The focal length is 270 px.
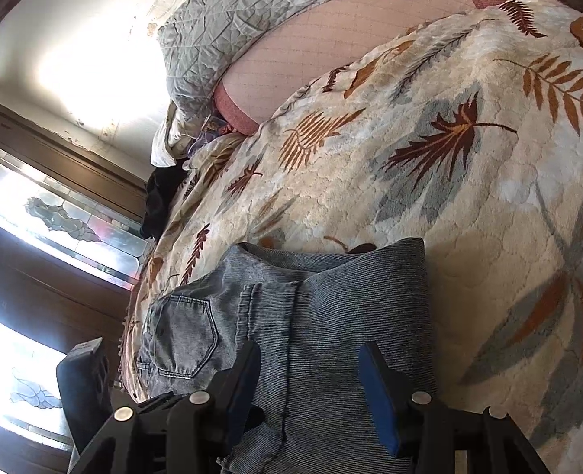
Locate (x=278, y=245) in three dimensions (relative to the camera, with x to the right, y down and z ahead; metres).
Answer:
(-0.015, 0.009, 0.305)

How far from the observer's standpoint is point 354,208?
241 millimetres

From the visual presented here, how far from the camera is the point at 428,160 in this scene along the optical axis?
0.199 meters

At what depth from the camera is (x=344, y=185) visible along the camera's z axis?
0.270 metres

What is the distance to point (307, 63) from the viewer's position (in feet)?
1.652

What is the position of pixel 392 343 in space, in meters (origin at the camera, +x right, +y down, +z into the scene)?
(0.054, 0.056, 0.126)

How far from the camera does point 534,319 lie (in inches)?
3.46

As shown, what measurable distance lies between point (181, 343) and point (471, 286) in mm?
315

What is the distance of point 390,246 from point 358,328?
0.052m

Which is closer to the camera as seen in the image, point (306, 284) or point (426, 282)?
point (426, 282)

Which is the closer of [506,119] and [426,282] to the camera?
[426,282]

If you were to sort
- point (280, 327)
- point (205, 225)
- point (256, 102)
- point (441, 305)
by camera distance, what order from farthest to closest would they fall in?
point (256, 102) > point (205, 225) > point (280, 327) > point (441, 305)

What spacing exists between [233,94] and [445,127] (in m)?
0.585

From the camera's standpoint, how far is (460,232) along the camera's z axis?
5.90 inches

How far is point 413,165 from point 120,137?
1.483m

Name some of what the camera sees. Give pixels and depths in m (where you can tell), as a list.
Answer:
- folded pants (324, 343): 0.162 m
- pink mattress (324, 49): 0.467 m
- blanket (475, 154): 0.164 m
- grey quilt (233, 28)

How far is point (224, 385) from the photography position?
0.254 ft

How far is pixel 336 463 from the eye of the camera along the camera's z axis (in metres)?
0.108
